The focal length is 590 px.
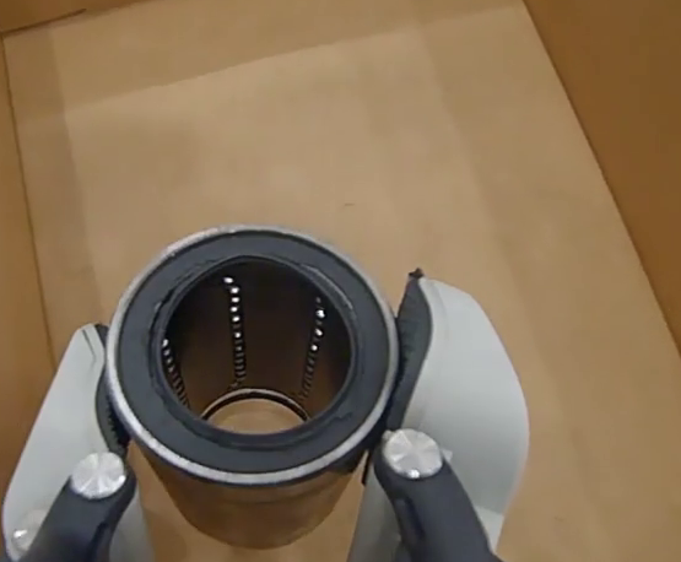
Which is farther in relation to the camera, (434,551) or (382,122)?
(382,122)

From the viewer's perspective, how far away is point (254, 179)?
0.206 m

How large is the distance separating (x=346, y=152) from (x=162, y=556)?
147 millimetres

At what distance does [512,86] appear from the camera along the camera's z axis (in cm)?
22.6

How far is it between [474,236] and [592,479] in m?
0.086

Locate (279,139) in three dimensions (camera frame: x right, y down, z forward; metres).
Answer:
(-0.023, -0.051, 0.212)

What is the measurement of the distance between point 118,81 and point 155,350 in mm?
149

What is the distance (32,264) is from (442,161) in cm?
14.4

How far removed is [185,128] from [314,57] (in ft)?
0.182

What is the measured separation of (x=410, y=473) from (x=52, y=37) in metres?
0.218

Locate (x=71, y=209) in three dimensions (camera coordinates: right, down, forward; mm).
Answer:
(-95, -25, 198)

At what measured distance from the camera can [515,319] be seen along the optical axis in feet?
0.649

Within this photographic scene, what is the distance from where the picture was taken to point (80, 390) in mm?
100

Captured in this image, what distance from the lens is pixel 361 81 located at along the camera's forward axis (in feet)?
0.728

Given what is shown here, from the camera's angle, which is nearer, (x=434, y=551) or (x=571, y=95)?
(x=434, y=551)

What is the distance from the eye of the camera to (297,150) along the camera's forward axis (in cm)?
21.1

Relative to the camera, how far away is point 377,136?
21.5 cm

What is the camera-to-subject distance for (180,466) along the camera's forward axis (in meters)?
0.093

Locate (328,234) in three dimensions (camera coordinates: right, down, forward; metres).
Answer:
(-0.006, -0.016, 0.202)

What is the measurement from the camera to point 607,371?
0.195 meters
